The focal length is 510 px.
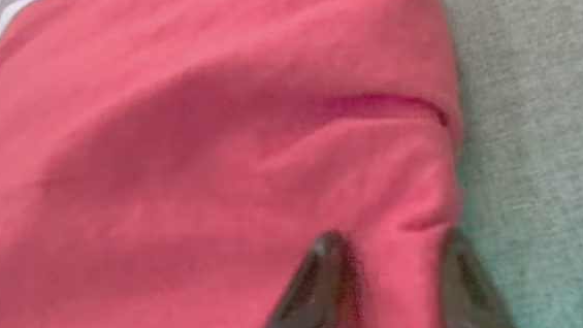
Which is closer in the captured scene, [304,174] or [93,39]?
[304,174]

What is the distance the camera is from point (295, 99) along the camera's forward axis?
101 millimetres

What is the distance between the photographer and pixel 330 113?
0.331 ft

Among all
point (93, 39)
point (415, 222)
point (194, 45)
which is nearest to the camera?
point (415, 222)

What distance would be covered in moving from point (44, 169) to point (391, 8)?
0.250 feet

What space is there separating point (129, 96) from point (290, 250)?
43mm

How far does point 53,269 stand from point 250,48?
0.194 ft

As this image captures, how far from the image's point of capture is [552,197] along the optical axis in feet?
0.322

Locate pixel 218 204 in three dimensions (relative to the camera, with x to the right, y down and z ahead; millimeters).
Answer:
(-14, 8, 105)

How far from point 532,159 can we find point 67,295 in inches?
3.97

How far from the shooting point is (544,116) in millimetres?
109

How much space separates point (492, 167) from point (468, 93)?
0.076ft

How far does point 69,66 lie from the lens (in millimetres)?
129

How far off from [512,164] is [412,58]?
0.033m

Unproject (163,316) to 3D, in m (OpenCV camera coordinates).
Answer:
(-0.025, 0.030, 0.102)

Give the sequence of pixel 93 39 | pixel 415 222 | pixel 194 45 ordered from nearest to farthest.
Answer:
pixel 415 222, pixel 194 45, pixel 93 39

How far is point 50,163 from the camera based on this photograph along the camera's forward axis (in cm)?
11.0

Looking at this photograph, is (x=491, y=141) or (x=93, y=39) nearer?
(x=491, y=141)

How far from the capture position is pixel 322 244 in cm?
9.3

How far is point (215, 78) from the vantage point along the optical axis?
103 millimetres

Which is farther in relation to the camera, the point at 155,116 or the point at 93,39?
the point at 93,39

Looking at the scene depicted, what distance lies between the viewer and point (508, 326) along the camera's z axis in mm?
70

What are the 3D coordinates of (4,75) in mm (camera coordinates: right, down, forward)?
(-73, -22, 146)
